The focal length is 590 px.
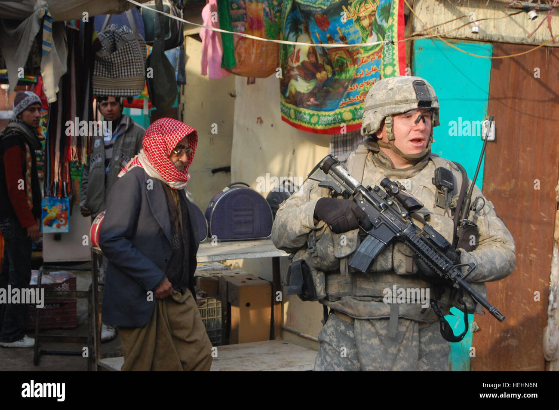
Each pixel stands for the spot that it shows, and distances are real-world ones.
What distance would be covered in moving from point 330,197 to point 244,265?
433 cm

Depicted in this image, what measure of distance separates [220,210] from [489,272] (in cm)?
307

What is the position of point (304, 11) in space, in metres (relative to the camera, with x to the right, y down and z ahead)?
(0.22, -1.66, 5.03)

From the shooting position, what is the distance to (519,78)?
491cm

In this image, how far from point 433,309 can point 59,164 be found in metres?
3.25

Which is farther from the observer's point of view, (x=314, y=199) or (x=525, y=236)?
(x=525, y=236)

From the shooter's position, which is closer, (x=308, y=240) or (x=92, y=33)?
(x=308, y=240)

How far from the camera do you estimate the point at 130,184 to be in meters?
3.45

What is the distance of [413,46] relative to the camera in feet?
15.0

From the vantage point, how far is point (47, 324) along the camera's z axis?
6195mm

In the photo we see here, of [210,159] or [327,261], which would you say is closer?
[327,261]

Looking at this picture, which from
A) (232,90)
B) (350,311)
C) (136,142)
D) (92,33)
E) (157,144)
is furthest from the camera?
(232,90)

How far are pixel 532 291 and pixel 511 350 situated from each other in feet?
1.77

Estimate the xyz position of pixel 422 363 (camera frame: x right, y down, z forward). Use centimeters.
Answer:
(68, 75, 278)

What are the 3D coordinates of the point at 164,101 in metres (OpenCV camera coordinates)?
(-1.00, -0.90, 5.09)

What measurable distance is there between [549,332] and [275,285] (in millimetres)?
2488

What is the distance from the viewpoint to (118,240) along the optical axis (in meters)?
3.34

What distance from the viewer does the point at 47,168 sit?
4.72 m

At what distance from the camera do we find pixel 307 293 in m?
2.92

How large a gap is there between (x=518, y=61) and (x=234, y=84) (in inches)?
191

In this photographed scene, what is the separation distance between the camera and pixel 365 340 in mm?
2750

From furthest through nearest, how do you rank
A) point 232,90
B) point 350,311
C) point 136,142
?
point 232,90 > point 136,142 > point 350,311

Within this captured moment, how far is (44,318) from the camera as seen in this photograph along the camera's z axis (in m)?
6.18
